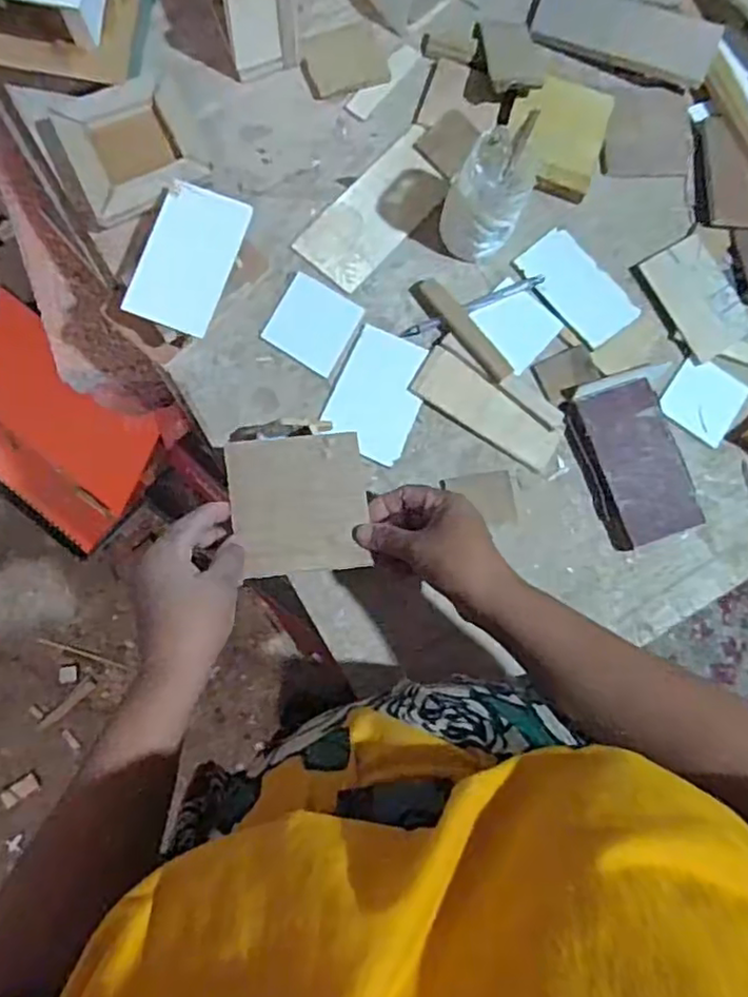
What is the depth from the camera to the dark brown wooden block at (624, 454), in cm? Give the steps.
Opposite edges: (601, 390), (661, 540)
True span across the line of sight ~ 14.1 cm
Span in the image = sqrt((661 - 601)**2 + (540 - 390)**2) = 162 px
Focal length ~ 660 px
Distance = focal length * true span / span in the image = 660 * 14.1 / 162 = 57.4 cm
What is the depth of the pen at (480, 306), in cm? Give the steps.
Opposite edges: (402, 337), (543, 277)
True span across the line of sight ~ 13.7 cm
Span in the image = sqrt((543 - 402)**2 + (337 - 277)**2) = 153 px
Distance = focal length * true span / span in the image = 660 * 13.7 / 153 = 59.1 cm
